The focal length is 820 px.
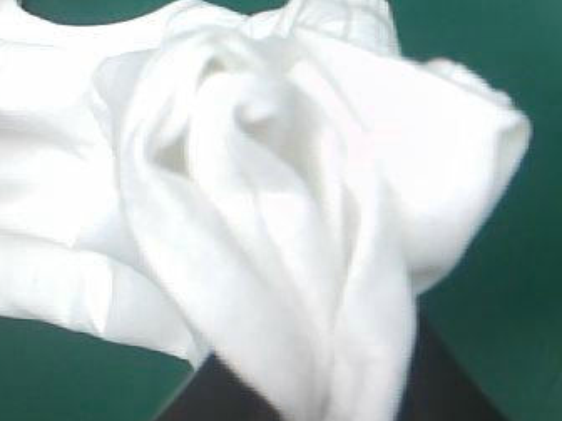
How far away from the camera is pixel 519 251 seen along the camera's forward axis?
0.805 feet

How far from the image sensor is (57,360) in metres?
0.363

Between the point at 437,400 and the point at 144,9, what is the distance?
0.264m

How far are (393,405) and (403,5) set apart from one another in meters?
0.192

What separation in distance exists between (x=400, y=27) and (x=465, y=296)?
8.7cm

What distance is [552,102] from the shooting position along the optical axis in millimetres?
234

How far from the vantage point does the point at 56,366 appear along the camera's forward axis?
364 millimetres

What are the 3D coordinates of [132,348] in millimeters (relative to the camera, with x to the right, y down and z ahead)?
(-58, 53, 335)

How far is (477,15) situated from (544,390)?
112 millimetres

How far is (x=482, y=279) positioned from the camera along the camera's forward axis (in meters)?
0.253

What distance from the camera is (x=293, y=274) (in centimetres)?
9.3

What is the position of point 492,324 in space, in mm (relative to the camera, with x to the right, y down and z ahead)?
(64, 34, 253)

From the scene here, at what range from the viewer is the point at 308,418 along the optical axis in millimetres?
90

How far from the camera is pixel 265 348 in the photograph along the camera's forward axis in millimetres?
97

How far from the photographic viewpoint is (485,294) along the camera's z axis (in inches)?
9.96

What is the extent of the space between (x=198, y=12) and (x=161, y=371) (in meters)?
0.138

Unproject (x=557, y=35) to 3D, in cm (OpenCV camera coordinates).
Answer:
(7.9, -5.0, 23.1)
